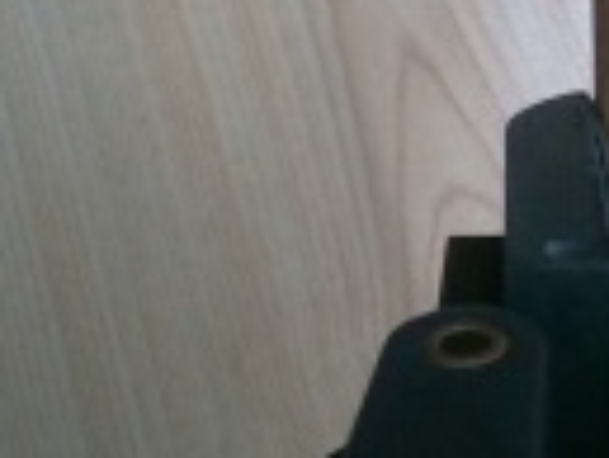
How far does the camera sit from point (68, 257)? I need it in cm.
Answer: About 20.1 centimeters
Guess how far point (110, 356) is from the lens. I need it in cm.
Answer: About 19.7 centimeters
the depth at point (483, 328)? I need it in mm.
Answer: About 75 millimeters
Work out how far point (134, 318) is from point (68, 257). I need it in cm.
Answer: About 1.7 centimeters
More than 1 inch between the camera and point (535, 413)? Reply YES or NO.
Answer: YES
